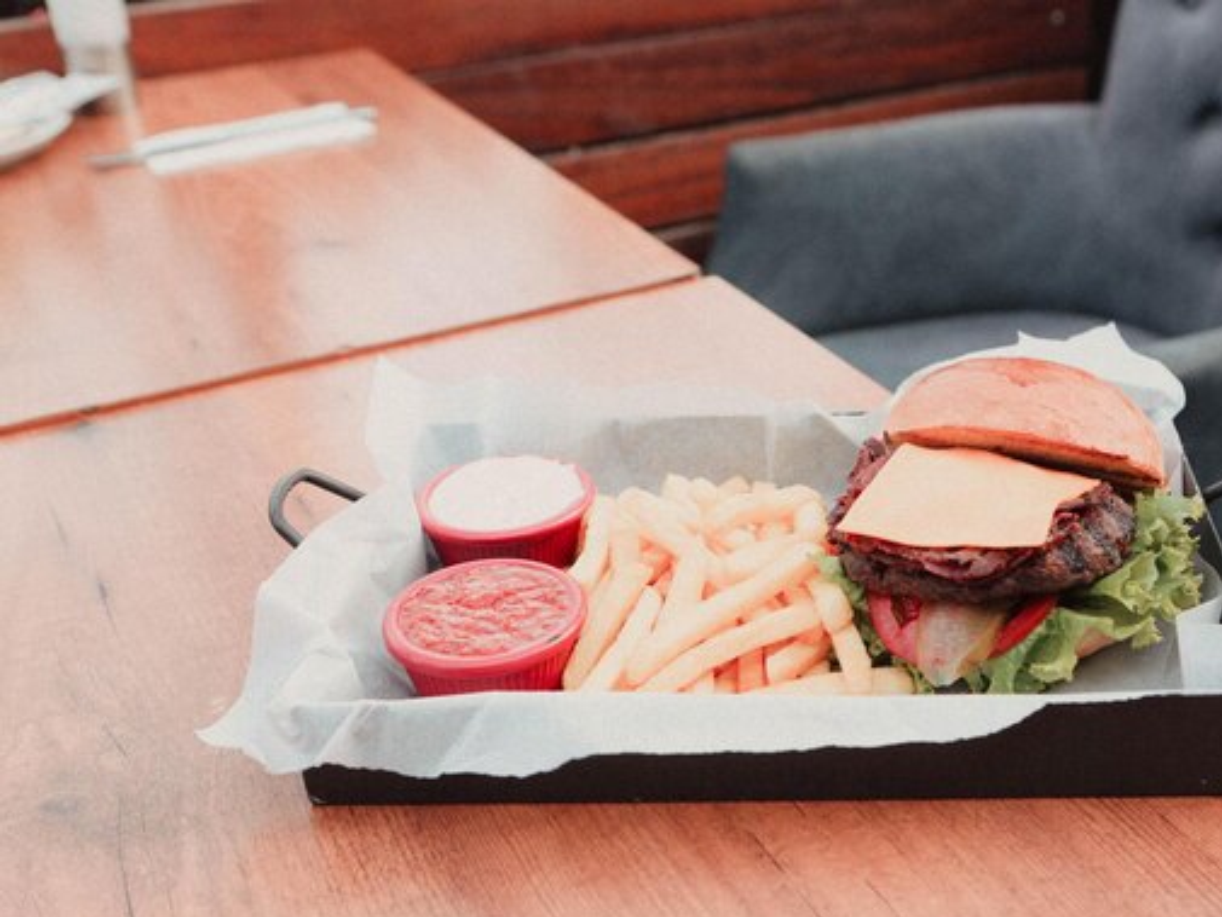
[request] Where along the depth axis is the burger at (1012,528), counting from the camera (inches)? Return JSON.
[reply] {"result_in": 31.2}
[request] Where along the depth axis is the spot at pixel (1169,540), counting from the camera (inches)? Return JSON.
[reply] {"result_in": 32.5}
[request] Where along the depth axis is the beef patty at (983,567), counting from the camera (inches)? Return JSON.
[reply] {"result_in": 31.0}
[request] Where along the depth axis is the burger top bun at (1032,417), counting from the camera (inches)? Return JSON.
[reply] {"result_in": 32.7}
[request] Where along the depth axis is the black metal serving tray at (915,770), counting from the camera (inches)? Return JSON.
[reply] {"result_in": 30.4}
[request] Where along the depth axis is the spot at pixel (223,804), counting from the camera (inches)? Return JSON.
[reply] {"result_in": 31.2}
